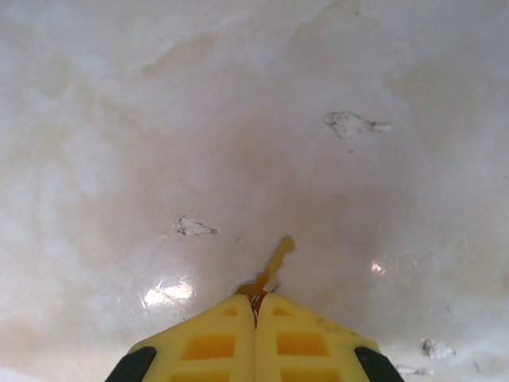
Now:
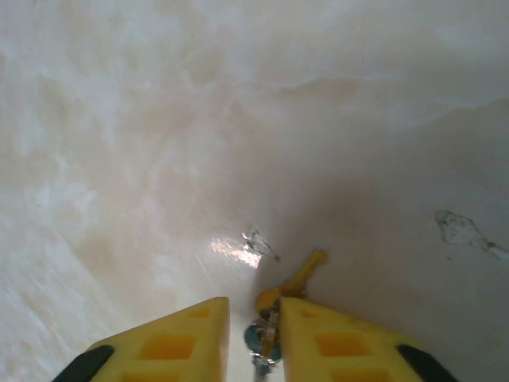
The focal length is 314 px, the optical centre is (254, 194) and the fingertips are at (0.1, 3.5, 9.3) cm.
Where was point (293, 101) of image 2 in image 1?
[160, 76]
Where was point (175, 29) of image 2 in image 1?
out of view
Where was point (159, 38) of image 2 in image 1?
out of view
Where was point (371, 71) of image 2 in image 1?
[217, 18]
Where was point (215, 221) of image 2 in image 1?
[137, 229]
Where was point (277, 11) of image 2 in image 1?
out of view
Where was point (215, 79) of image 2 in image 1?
[70, 84]
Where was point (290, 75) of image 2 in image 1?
[145, 50]
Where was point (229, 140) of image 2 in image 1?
[115, 139]
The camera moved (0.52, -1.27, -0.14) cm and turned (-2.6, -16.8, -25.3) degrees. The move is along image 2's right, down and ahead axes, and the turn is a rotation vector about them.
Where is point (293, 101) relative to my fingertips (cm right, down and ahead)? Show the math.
Match in image 1: (160, 76)
Lens distortion: small
With the camera's turn undone = (160, 76) rotated by (2.6, 16.8, 25.3) degrees = (313, 53)
Disparity in y = 53 - 101 = -48 px
Pixels from centre = 53 - 194 = -141 px
Depth = (focal length * move down - pixels from centre * move ahead) / disparity = (314 * (-1.27) - (-141) * (-0.14)) / (-48) = (-398.78 - 19.74) / (-48) = -418.52 / (-48) = 8.7 cm
Right of the camera = (x - centre x) * depth / focal length = (293 - 254) * 8.7 / 314 = 1.1 cm
Down from the camera = (y - centre y) * depth / focal length = (101 - 194) * 8.7 / 314 = -2.6 cm
Offset = (right, down, depth) - fingertips = (1.1, -2.6, 8.7) - (0.1, 3.5, 9.3) = (1.0, -6.1, -0.6) cm
Between the fingers? no
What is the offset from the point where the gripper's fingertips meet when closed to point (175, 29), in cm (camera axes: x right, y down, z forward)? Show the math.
Match in image 1: out of view, so can't triangulate
Depth ~ 9.7 cm
Right of the camera = (x - centre x) * depth / focal length = (175 - 254) * 9.7 / 314 = -2.4 cm
Down from the camera = (y - centre y) * depth / focal length = (29 - 194) * 9.7 / 314 = -5.1 cm
Offset = (right, down, depth) - fingertips = (-2.4, -5.1, 9.7) - (0.1, 3.5, 9.3) = (-2.5, -8.6, 0.4) cm
Between the fingers? no
